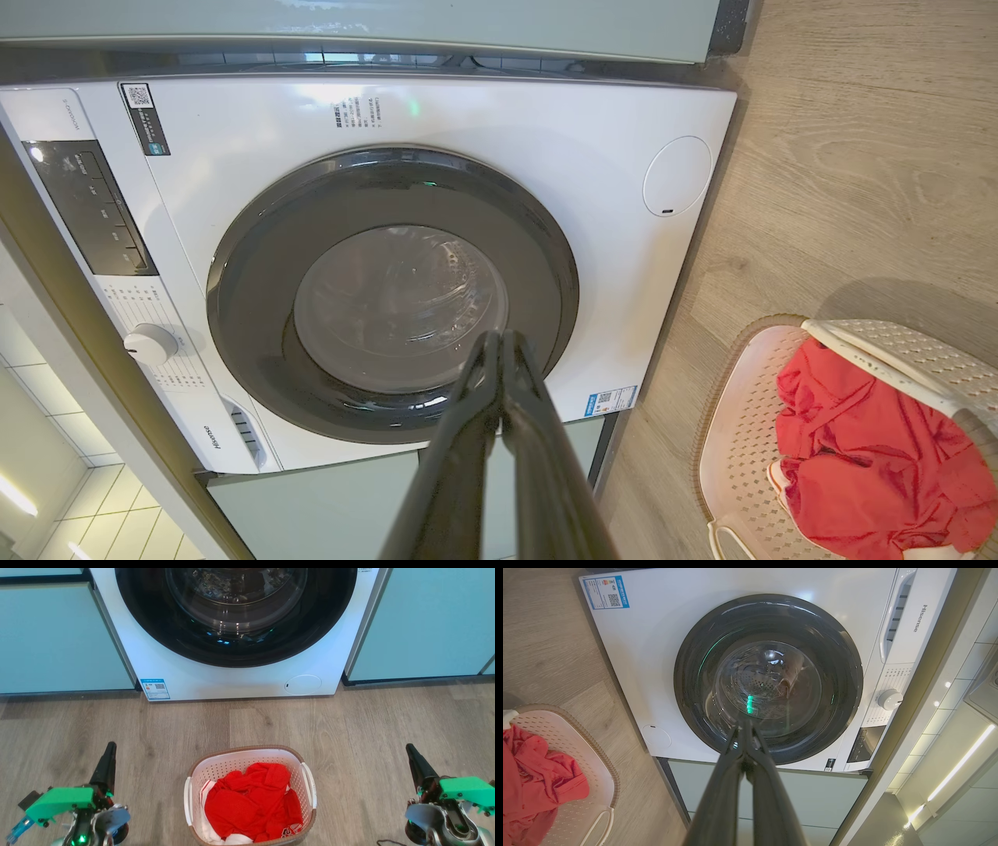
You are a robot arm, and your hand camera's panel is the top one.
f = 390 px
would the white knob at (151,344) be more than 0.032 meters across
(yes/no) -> yes
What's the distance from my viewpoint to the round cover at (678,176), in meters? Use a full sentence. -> Seen from the camera, the round cover at (678,176) lies at a depth of 0.552 meters.
